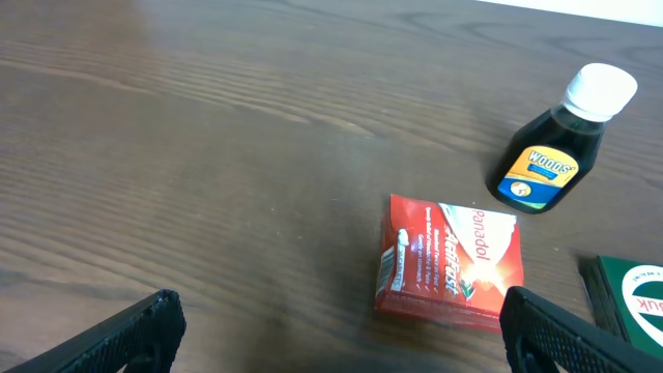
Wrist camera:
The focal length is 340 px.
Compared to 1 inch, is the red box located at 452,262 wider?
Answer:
yes
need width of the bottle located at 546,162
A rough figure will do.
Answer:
2 inches
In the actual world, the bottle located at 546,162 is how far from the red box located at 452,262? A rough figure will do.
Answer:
4 inches
